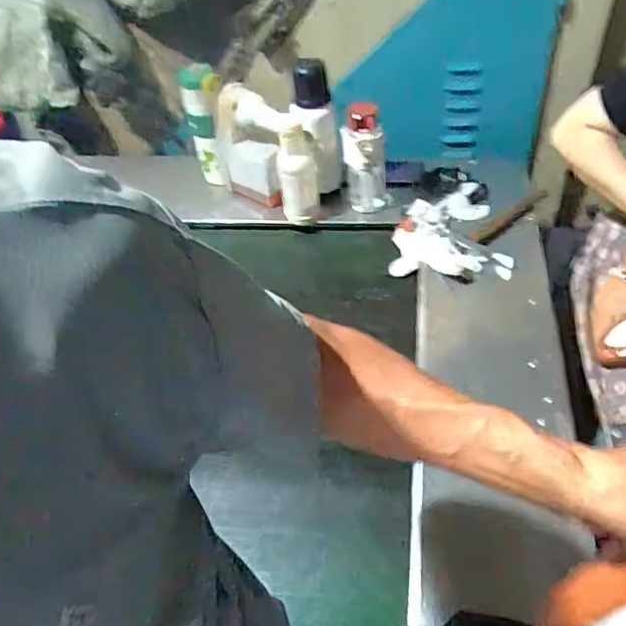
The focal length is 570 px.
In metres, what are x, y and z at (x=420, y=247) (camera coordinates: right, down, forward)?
(0.190, -0.116, 0.995)

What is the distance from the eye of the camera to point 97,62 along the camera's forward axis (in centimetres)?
136.6

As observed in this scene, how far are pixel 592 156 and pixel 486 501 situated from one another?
2.078 feet

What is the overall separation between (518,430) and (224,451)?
46.1 centimetres

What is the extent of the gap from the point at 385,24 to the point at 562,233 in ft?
2.133

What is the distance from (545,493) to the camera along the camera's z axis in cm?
37.7

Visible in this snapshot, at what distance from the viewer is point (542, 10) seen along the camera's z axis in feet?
3.921

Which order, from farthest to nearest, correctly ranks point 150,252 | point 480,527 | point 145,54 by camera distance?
point 145,54
point 480,527
point 150,252

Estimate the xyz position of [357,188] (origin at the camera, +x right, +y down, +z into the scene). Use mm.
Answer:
(87, -239, 1099)

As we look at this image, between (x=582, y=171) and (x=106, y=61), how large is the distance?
106.0cm

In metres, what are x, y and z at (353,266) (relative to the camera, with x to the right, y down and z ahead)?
(0.075, -0.084, 1.027)

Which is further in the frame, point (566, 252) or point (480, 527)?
point (566, 252)

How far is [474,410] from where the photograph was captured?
0.400m

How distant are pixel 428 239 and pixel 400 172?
0.796 ft

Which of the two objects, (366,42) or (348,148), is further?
(366,42)

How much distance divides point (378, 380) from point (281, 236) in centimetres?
69.1

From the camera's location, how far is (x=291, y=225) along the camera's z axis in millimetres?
1087

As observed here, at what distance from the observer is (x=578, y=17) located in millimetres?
1238

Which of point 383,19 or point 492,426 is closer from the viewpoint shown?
point 492,426

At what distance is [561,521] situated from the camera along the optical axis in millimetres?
656

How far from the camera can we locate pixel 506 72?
131.1 centimetres

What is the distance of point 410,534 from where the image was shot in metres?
0.701

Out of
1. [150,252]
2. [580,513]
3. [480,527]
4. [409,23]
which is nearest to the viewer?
[150,252]
